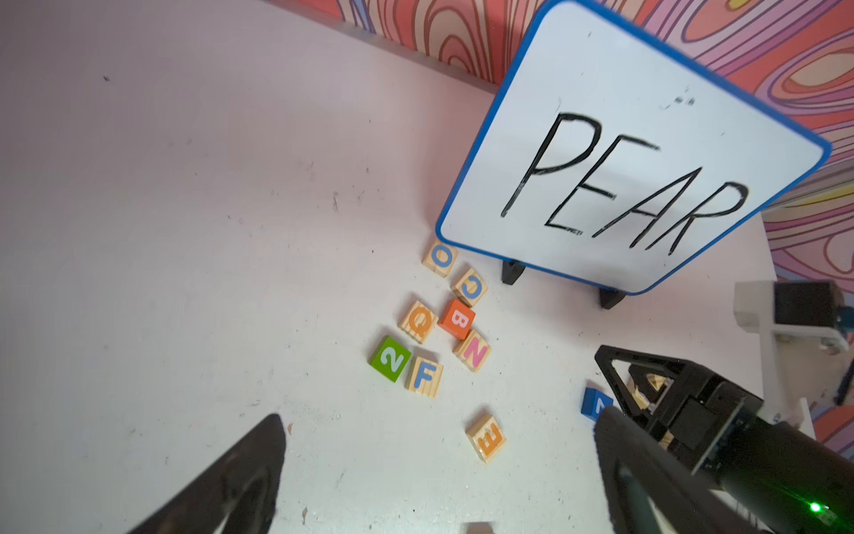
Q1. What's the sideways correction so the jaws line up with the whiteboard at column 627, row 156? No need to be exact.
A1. 17 centimetres right.

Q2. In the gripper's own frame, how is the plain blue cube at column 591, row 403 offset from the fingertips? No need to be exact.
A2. 19 centimetres right; 21 centimetres down; 18 centimetres forward.

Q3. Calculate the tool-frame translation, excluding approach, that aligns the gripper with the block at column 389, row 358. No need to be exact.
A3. 4 centimetres left; 11 centimetres down.

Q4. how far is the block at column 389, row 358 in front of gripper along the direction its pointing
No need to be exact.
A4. 15 centimetres.

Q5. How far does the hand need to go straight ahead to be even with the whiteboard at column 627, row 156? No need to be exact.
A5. 21 centimetres.

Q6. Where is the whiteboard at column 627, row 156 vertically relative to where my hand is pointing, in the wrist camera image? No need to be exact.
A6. 5 centimetres up.

